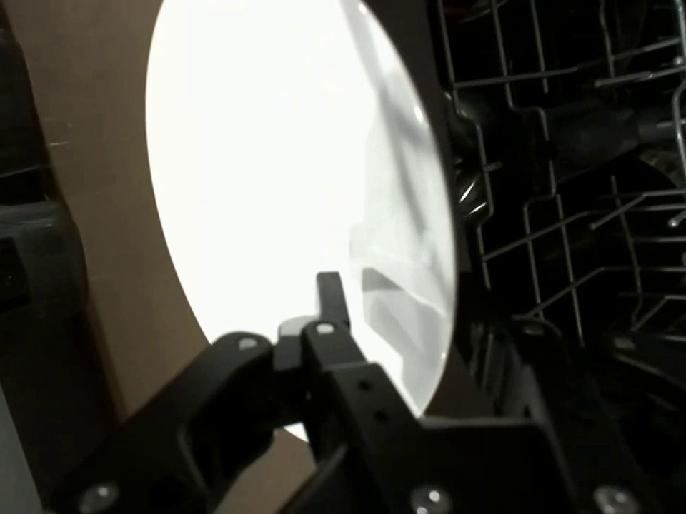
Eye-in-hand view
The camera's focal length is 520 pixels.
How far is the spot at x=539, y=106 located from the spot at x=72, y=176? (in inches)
16.3
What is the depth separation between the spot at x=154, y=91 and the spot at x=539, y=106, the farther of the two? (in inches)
6.1
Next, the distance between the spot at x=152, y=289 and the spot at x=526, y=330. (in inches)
13.0
